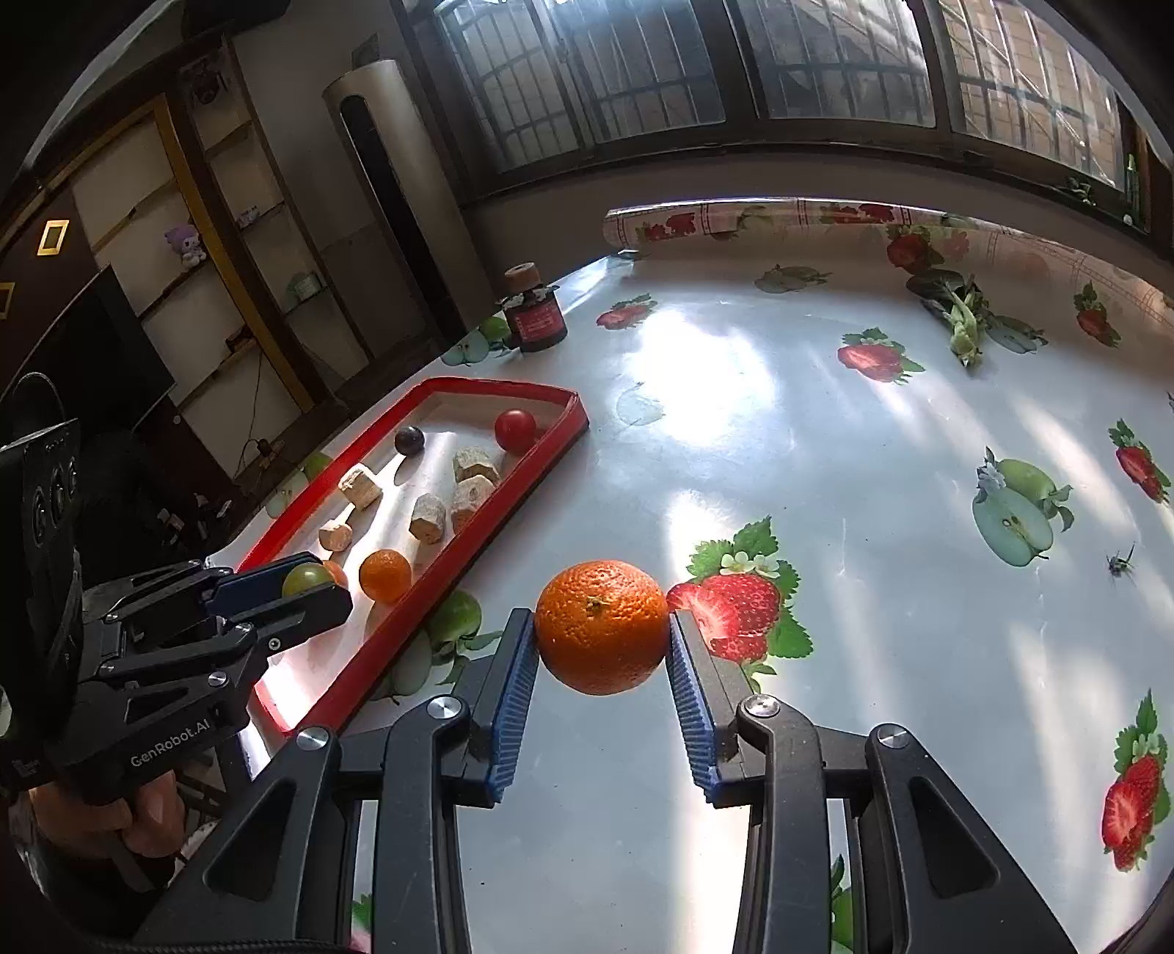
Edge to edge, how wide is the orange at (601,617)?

3.3 centimeters

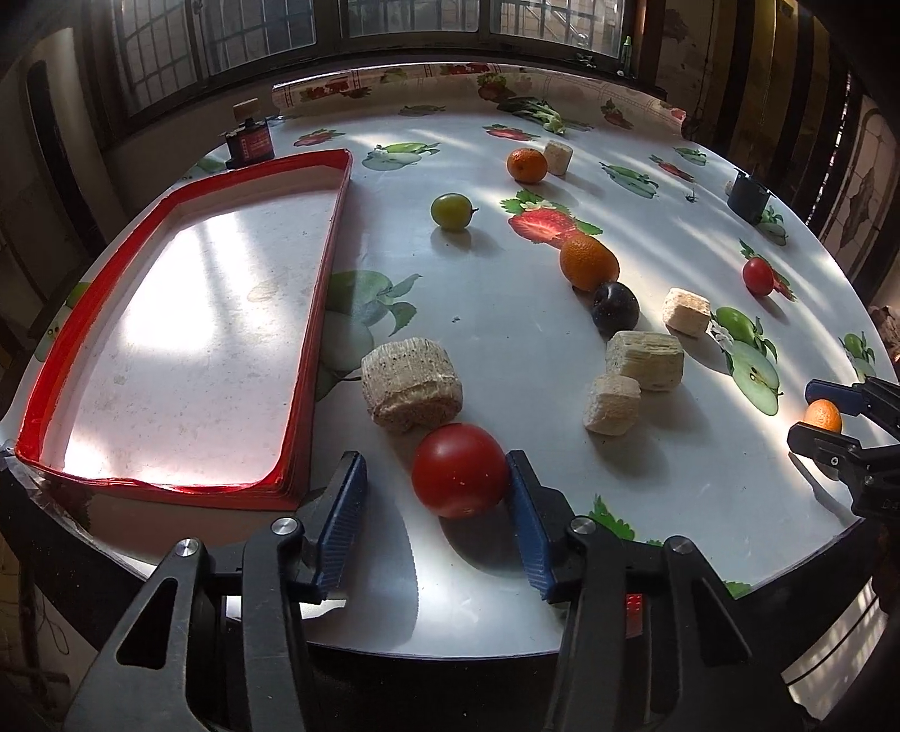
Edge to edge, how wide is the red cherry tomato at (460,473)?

3.0 centimeters

